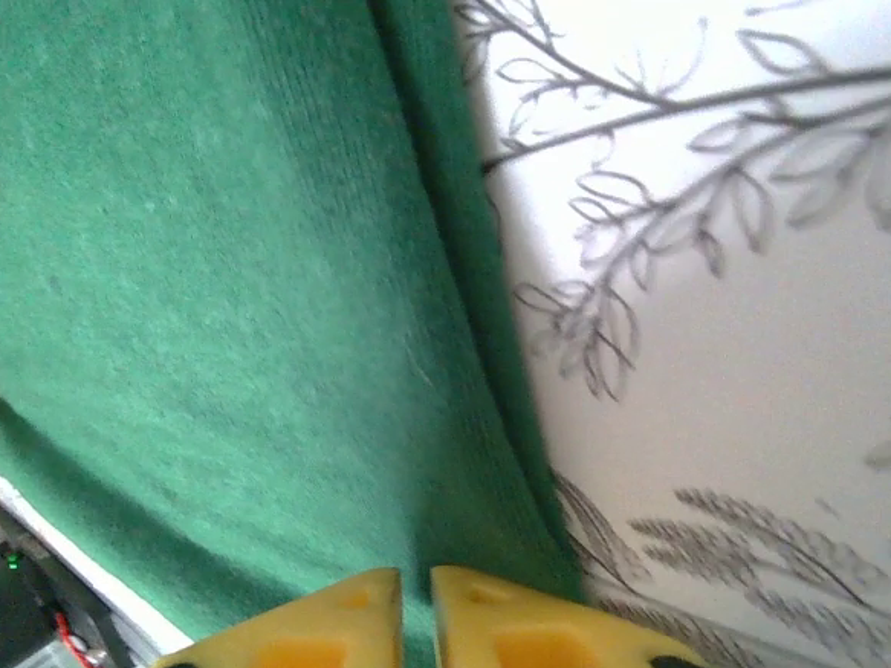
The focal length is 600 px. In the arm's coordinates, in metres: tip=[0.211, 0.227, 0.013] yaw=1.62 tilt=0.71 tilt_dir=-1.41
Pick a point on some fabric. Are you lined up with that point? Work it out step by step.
Fabric: at (691, 159)
Spot straight below the gripper: (430, 586)
Gap right in the image ≈ 0.026 m
Gap up in the image ≈ 0.067 m
Image right, in the arm's axes = (cos(yaw), sin(yaw)) = (cos(1.62), sin(1.62)) = (-0.049, 0.999)
Image up, in the arm's axes = (-sin(yaw), cos(yaw)) = (-0.999, -0.049)
Move = gap right × image right + gap up × image up = 0.026 × (-0.049, 0.999) + 0.067 × (-0.999, -0.049) = (-0.068, 0.023) m
New position = tip + move = (0.211, 0.227) + (-0.068, 0.023) = (0.143, 0.250) m
Length of the move = √((-0.068)² + 0.023²) = 0.072 m
Lined up (within 0.02 m)? 0.072 ≥ 0.02, so no
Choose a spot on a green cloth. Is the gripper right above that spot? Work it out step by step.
Green cloth: at (213, 252)
Spot straight below the gripper: (430, 586)
Gap right in the image ≈ -0.042 m
Gap up in the image ≈ 0.047 m
Image right, in the arm's axes = (cos(yaw), sin(yaw)) = (cos(1.62), sin(1.62)) = (-0.049, 0.999)
Image up, in the arm's axes = (-sin(yaw), cos(yaw)) = (-0.999, -0.049)
Move = gap right × image right + gap up × image up = -0.042 × (-0.049, 0.999) + 0.047 × (-0.999, -0.049) = (-0.045, -0.044) m
New position = tip + move = (0.211, 0.227) + (-0.045, -0.044) = (0.166, 0.183) m
Length of the move = √((-0.045)² + (-0.044)²) = 0.063 m
Lined up (within 0.02 m)? 0.063 ≥ 0.02, so no
